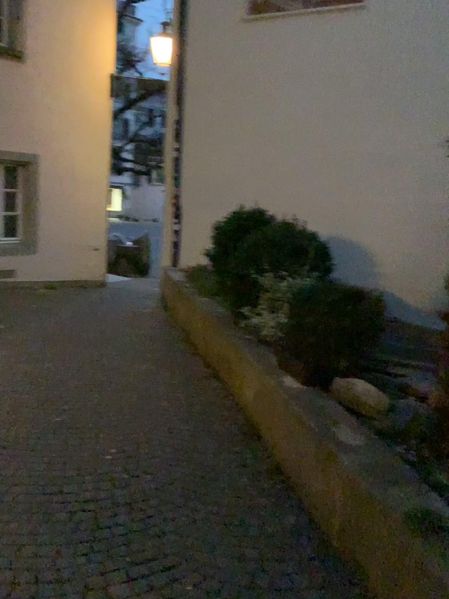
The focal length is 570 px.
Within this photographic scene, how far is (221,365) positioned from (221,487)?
1507 millimetres

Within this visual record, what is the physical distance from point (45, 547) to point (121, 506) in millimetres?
420

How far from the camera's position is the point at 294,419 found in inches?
120

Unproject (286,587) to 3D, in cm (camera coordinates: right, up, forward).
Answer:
(23, -108, 219)

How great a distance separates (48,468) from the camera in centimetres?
315

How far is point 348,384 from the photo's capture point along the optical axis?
3204 millimetres

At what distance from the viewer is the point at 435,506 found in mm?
1823

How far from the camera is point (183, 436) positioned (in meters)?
3.64

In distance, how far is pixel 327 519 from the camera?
249 centimetres

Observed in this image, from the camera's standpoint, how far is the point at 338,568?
2.29 metres

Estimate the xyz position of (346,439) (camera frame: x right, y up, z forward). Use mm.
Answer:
(551, -630, 2615)

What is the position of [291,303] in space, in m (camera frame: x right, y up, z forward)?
(0.47, -0.03, 3.96)

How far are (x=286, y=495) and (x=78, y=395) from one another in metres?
1.99

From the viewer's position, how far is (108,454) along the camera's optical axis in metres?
3.33

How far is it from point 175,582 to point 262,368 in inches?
67.9

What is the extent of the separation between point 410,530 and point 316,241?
3284 mm

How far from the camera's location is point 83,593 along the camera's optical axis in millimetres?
2155
